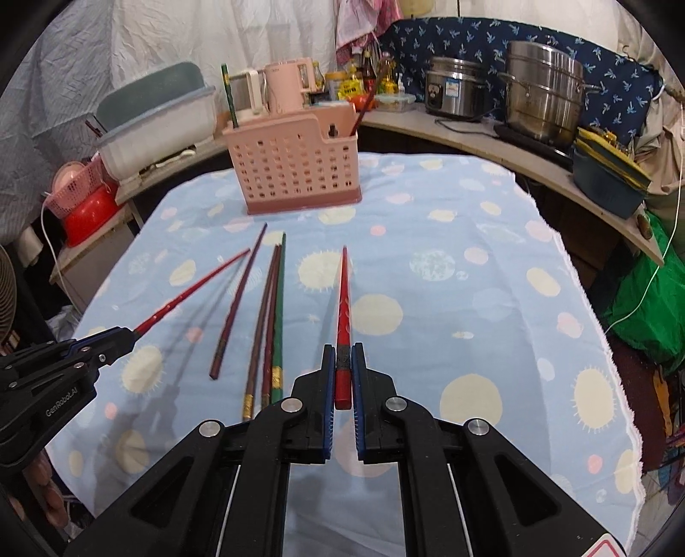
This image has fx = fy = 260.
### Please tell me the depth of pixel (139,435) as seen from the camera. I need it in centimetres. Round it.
It's about 17 centimetres away.

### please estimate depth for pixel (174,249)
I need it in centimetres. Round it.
It's 36 centimetres away.

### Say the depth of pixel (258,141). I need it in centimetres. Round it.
The depth is 31 centimetres.

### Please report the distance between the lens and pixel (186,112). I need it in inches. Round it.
About 22 inches from the camera.

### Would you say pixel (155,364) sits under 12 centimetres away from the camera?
No.

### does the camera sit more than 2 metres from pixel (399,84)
No.

